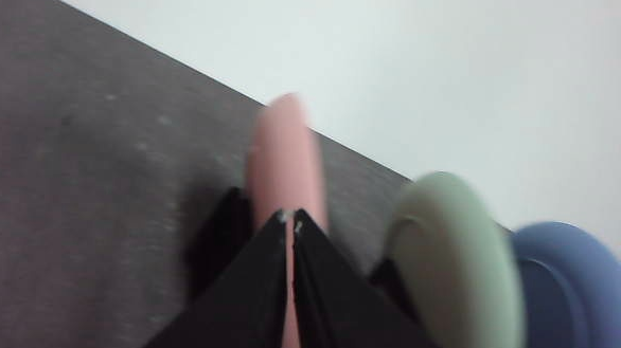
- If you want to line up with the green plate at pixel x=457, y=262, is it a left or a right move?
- right
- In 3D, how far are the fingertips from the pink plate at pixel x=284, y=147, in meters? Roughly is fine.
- roughly 0.17 metres
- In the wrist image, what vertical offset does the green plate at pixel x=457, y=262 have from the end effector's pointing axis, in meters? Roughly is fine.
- down: 0.15 metres
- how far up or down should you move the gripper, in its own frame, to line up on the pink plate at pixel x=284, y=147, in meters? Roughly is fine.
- down: 0.05 metres
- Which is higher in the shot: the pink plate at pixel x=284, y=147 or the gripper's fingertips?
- the pink plate at pixel x=284, y=147
